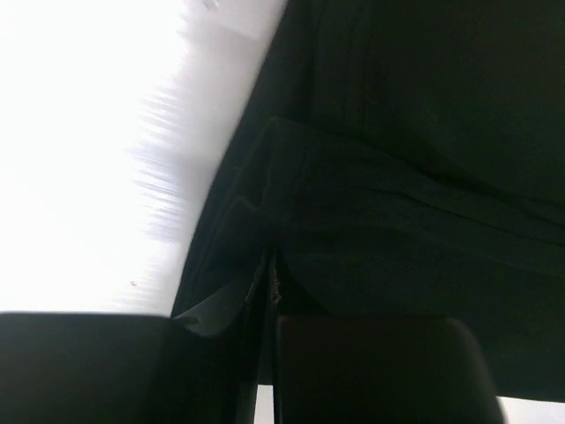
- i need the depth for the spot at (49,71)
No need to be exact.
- 11 centimetres or so.
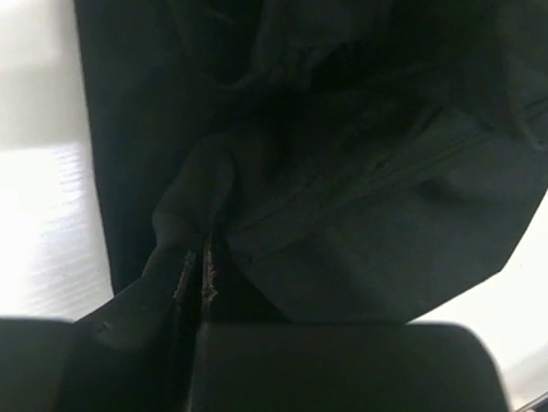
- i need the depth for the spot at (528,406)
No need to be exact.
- 48 centimetres or so.
